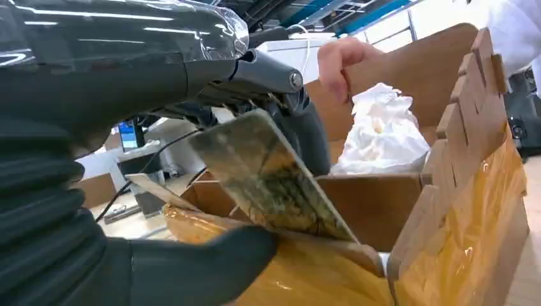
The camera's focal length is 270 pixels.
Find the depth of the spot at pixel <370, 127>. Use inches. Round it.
I'd estimate 5 in.
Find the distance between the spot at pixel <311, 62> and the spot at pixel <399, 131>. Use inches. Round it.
roughly 15 in
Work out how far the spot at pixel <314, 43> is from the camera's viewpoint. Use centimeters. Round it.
It's roughly 47 cm from the lens.
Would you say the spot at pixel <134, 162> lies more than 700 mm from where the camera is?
no
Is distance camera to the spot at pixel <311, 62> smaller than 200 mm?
no
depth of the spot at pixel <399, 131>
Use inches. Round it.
Its depth is about 5 in.
